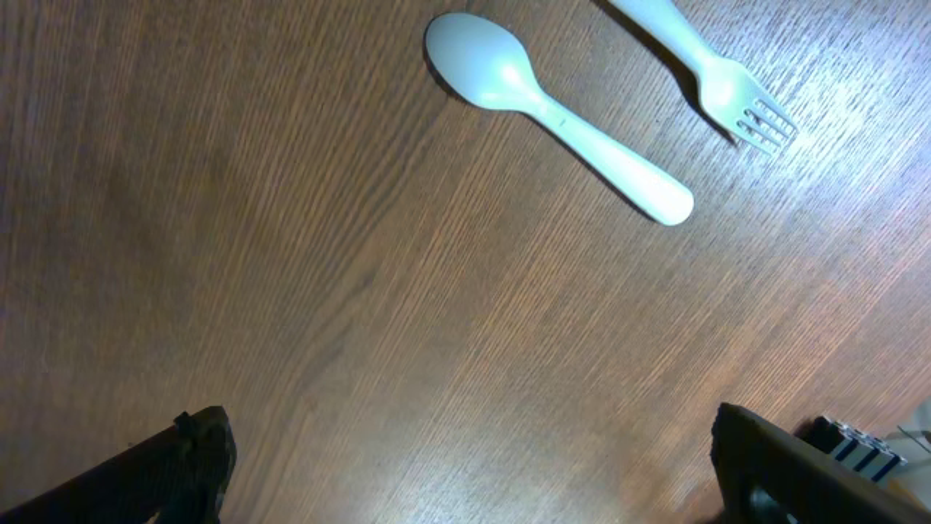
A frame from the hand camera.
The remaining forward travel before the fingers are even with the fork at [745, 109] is 168 millimetres.
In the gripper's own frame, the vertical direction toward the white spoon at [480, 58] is up.
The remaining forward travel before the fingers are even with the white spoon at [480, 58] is 156 millimetres.
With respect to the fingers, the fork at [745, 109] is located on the right.
